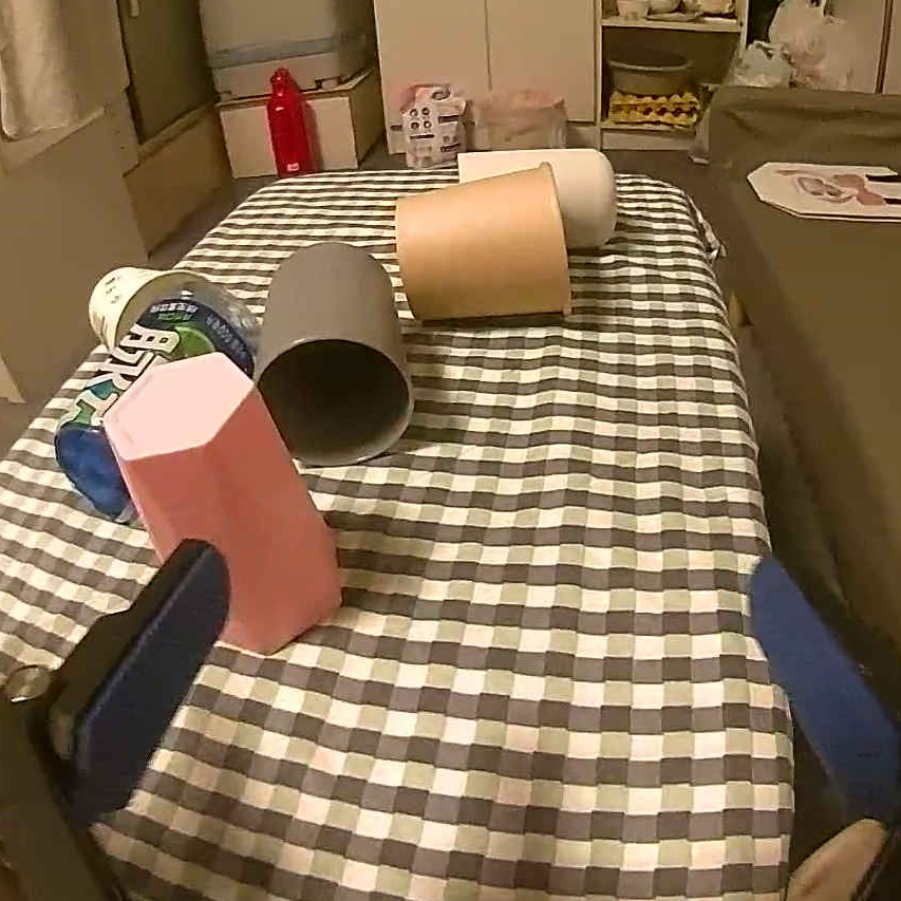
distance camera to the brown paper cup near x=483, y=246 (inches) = 13.1
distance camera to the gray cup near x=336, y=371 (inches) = 13.0
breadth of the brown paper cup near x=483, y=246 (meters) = 0.087
